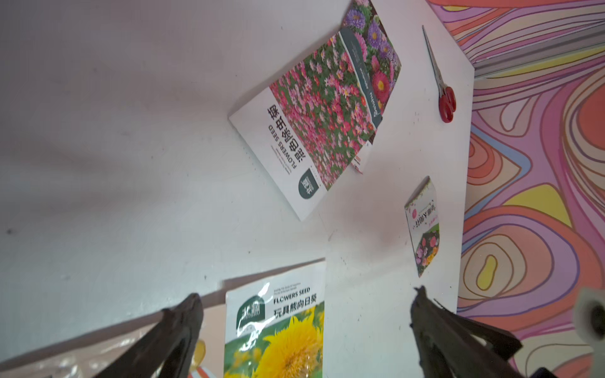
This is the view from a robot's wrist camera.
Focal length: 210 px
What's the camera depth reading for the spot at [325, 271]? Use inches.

approximately 9.3 in

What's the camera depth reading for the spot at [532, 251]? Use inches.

approximately 19.9 in

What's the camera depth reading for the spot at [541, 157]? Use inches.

approximately 19.8 in

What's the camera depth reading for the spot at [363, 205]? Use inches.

approximately 10.8 in

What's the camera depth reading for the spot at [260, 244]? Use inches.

approximately 7.2 in

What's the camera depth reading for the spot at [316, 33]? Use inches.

approximately 8.2 in

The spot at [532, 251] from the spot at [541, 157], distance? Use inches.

approximately 8.4 in

